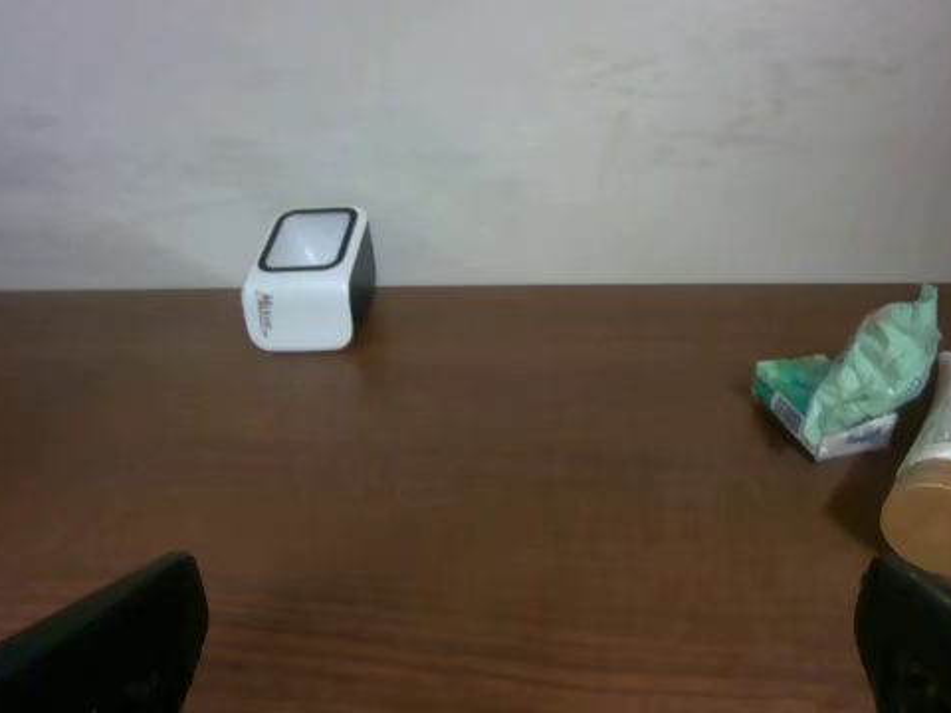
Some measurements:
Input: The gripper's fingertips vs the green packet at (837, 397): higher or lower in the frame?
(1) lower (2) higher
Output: (1) lower
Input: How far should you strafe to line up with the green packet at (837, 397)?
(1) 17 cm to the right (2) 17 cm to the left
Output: (1) 17 cm to the right
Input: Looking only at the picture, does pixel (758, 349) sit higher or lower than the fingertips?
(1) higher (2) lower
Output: (1) higher
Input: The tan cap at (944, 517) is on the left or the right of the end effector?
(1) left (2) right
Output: (2) right
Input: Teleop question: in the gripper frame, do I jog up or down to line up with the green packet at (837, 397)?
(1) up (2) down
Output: (2) down
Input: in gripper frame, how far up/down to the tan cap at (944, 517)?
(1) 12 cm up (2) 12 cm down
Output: (2) 12 cm down
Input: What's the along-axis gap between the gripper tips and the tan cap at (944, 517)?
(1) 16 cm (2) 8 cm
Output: (1) 16 cm
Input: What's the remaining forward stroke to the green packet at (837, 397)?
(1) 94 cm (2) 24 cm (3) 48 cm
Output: (2) 24 cm
